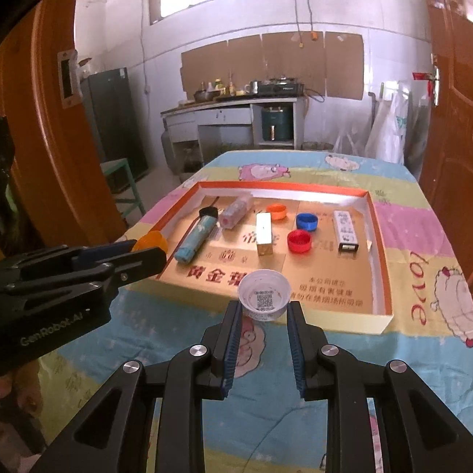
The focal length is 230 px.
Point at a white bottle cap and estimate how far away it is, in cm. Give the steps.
Position in the image: (263, 291)
Endpoints: (238, 295), (290, 295)
Apparent size = 290 - 238 = 52 px
Physical size ~ 2.9 cm
Distance from the camera = focal length * physical size / apparent size = 230 * 2.9 / 52 = 12.8 cm
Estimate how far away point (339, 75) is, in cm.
143.9
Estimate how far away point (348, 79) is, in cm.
144.0
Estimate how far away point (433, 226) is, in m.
0.302
